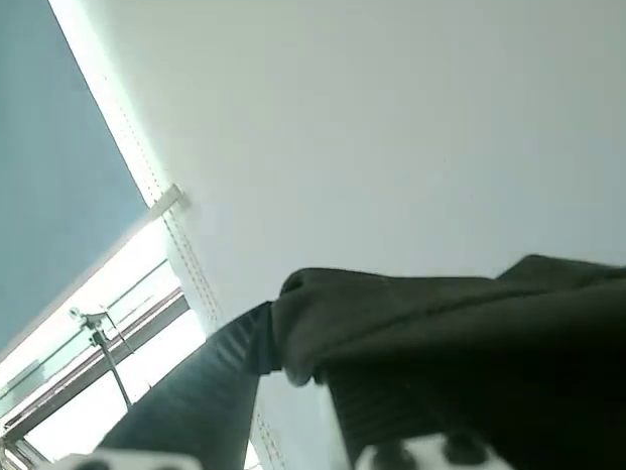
Give me the range from the camera to pixel x=327, y=132.

58.6 cm

Relative to the camera, is pixel x=204, y=238 nearer than pixel x=385, y=147?

no

Between pixel x=258, y=232 and pixel x=91, y=246, which is at greater depth?

pixel x=91, y=246

Pixel x=134, y=112 is how far from the camera?

72.3 cm

Is pixel x=226, y=60 less than 90 cm from the camera?

yes

